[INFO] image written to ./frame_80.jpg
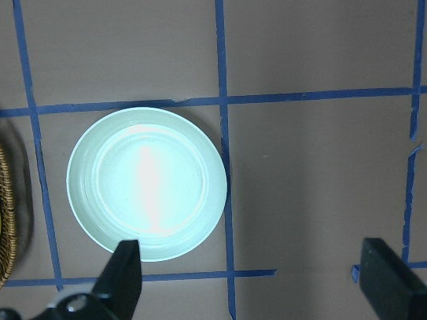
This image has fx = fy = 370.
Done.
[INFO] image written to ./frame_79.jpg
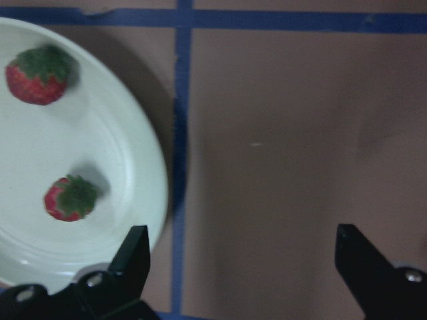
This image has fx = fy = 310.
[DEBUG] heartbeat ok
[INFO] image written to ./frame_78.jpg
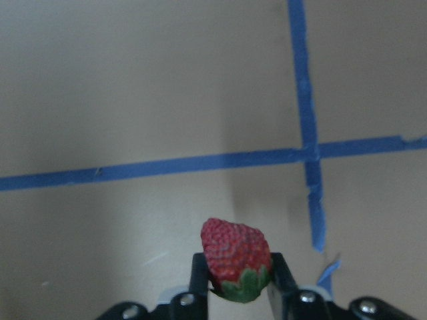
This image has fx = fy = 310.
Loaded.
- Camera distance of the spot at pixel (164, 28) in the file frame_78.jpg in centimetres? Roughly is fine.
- 19 cm
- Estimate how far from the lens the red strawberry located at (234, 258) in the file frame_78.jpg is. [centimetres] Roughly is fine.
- 14 cm
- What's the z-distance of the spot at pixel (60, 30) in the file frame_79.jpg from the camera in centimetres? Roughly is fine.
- 19 cm
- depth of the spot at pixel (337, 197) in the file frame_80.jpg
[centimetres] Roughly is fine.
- 48 cm
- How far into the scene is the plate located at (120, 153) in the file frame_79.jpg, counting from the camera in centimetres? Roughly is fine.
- 20 cm
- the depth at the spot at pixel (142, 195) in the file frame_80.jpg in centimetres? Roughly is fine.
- 48 cm
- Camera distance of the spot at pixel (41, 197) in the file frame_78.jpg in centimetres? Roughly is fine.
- 21 cm
